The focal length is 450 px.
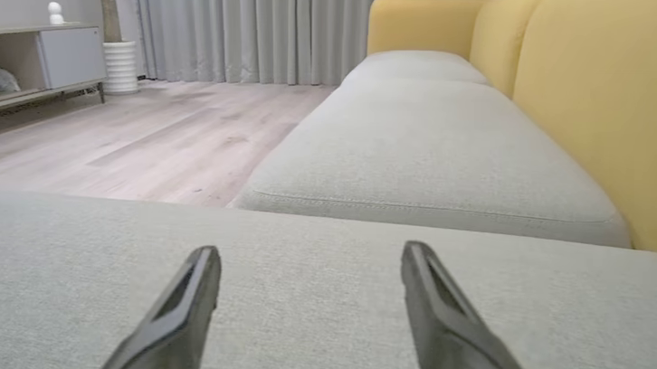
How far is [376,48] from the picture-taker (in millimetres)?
2870

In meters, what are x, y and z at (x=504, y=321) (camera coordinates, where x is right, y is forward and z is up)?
(0.118, 0.299, -0.092)

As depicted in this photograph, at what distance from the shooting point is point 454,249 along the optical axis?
0.408 metres

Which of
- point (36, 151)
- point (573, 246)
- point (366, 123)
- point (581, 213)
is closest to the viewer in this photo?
point (573, 246)

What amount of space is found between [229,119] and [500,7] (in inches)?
57.80

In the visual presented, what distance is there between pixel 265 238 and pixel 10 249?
231mm

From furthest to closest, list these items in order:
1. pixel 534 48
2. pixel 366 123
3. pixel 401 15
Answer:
pixel 401 15 → pixel 534 48 → pixel 366 123

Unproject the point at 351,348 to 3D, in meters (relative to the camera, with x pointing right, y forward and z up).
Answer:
(0.014, 0.268, -0.101)

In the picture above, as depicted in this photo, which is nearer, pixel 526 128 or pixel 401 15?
pixel 526 128

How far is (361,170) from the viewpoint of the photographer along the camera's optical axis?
688 millimetres

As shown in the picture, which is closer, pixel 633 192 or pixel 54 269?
pixel 54 269

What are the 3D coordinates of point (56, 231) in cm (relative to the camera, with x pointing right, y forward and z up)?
(-26.9, 42.3, -4.6)

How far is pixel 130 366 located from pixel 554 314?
0.314 metres

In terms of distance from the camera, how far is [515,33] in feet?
5.201

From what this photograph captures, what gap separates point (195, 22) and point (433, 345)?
13.559 feet

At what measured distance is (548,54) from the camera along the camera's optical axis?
1.197 metres

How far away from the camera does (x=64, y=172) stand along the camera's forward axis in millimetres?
1714

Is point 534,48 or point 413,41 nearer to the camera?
point 534,48

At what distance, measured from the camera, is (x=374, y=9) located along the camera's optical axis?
2.833 meters

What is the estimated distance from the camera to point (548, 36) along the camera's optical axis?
1.228m

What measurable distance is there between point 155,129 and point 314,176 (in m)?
1.914

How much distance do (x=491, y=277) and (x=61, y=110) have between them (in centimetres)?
302.4

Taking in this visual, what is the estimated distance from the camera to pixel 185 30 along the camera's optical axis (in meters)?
3.833
